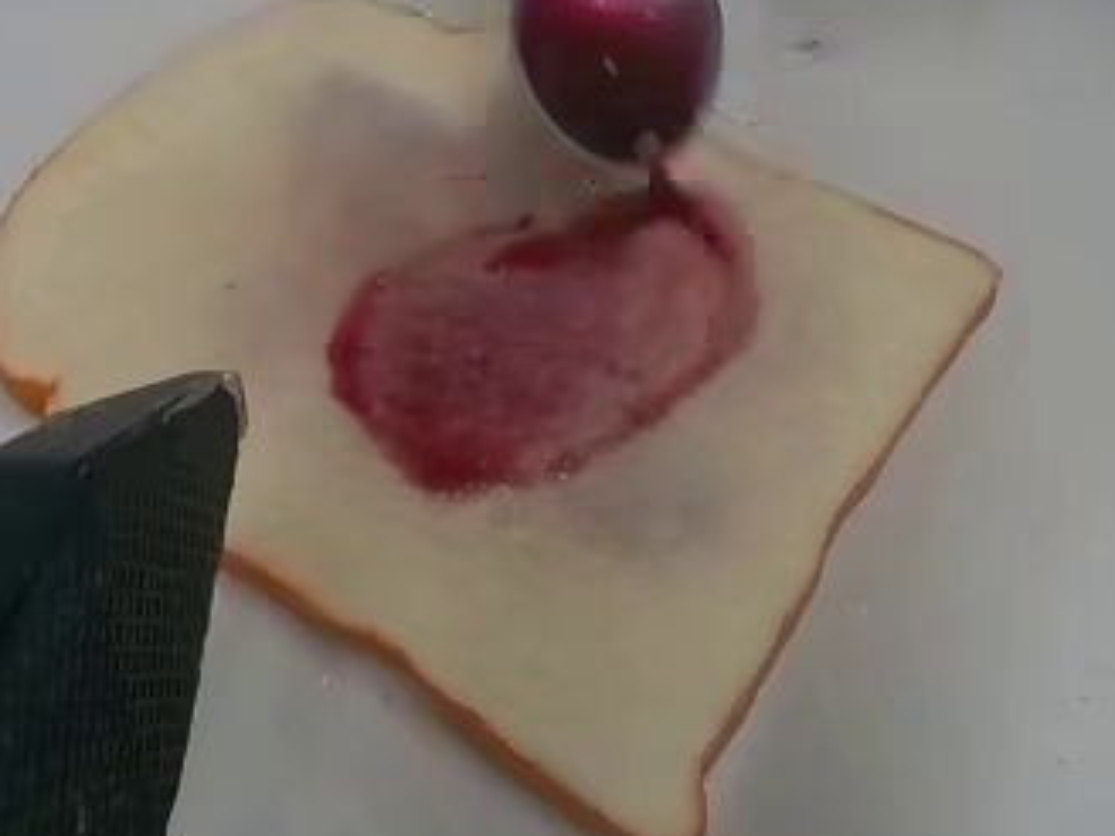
[request] Distance of the glossy red-purple jam from the lens?
[A] 35 cm
[B] 19 cm
[reply] [B] 19 cm
[request] how big is the glossy red-purple jam lengthwise
[A] 6 cm
[B] 3 cm
[reply] [A] 6 cm
